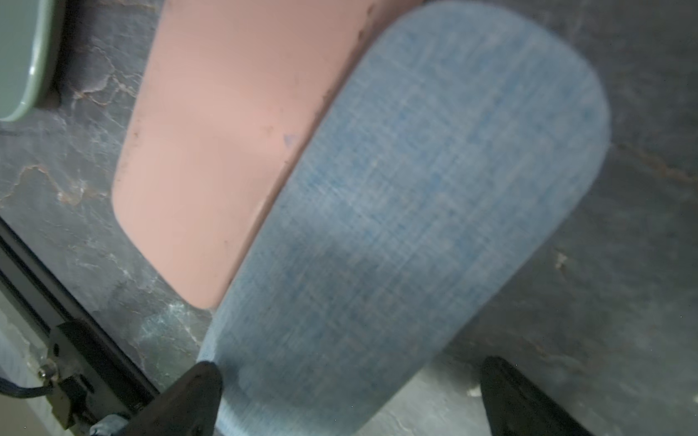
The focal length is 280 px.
(1) So which is further, pixel x=374, y=300 or pixel x=25, y=87?
1) pixel x=25, y=87
2) pixel x=374, y=300
Solution: 1) pixel x=25, y=87
(2) Say the depth of pixel x=326, y=223.
1) 0.043m
2) 0.072m
Solution: 2) 0.072m
(3) If you measured straight from pixel x=374, y=300 to pixel x=243, y=252 with a ruler, what would you get?
1) 0.024m
2) 0.049m
3) 0.035m
4) 0.017m
Solution: 2) 0.049m
(4) At what distance from the camera does pixel x=206, y=286 appear?
1) 0.061m
2) 0.036m
3) 0.104m
4) 0.021m
Solution: 3) 0.104m
(5) hey which is further back, pixel x=243, y=252 or pixel x=172, y=408
1) pixel x=172, y=408
2) pixel x=243, y=252
Solution: 2) pixel x=243, y=252
